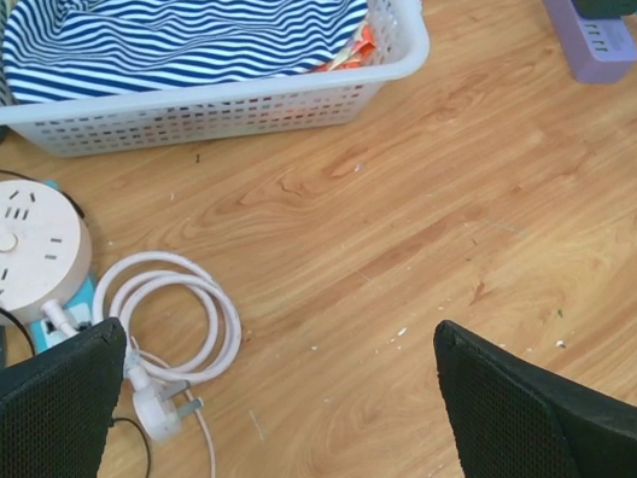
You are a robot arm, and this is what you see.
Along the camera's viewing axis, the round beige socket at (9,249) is three hundred thirty-six millimetres out.
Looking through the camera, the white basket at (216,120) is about four hundred six millimetres away.
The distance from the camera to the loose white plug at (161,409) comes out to three hundred fourteen millimetres.
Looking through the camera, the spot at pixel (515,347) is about four hundred sixteen millimetres away.
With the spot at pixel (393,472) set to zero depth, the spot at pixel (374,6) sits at eighty-seven millimetres.
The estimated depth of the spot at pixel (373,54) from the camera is four hundred fifty-six millimetres.
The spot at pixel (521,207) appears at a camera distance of four hundred seventy-five millimetres.
